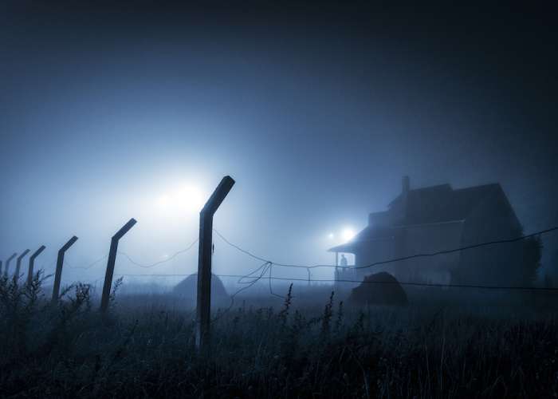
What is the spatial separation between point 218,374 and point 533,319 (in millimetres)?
9164

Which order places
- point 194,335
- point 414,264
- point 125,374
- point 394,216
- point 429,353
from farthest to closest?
point 394,216
point 414,264
point 194,335
point 429,353
point 125,374

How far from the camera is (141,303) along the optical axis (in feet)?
40.1

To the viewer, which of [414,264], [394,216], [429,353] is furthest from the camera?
[394,216]

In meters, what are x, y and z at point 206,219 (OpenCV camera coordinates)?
(-1.10, 0.31, 4.51)

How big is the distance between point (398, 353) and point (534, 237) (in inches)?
921

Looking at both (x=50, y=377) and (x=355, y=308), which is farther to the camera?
(x=355, y=308)

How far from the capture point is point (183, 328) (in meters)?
5.56

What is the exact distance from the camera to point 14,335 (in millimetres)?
4539

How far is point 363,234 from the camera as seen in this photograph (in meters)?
30.0

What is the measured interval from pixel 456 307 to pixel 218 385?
11.6m

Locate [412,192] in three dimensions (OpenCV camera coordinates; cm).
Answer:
(1421, -72, 3141)

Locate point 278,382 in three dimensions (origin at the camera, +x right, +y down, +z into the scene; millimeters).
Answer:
(-4, 1703, 2748)

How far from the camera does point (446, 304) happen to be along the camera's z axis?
37.6 feet

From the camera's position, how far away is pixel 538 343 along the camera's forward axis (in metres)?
4.24

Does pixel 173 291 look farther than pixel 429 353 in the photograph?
Yes

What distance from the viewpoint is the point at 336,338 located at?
4469 millimetres

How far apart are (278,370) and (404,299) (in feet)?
35.1

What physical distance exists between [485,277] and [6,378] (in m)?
23.6

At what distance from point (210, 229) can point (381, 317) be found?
5844mm

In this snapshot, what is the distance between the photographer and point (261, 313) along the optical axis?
6.21m

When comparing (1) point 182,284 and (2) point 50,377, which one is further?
(1) point 182,284

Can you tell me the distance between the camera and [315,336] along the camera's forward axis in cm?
496
